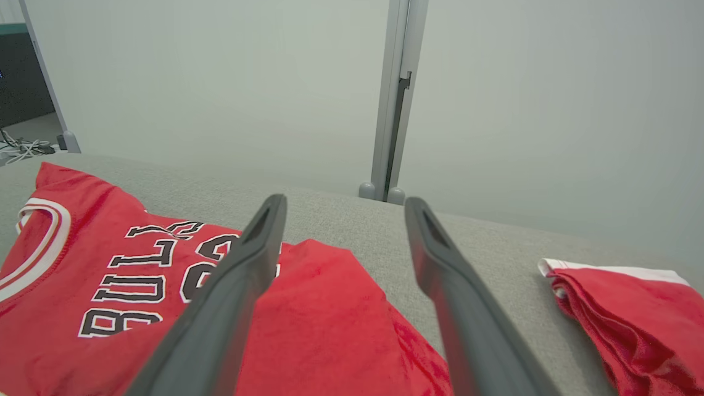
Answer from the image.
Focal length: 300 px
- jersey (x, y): x=140, y=290
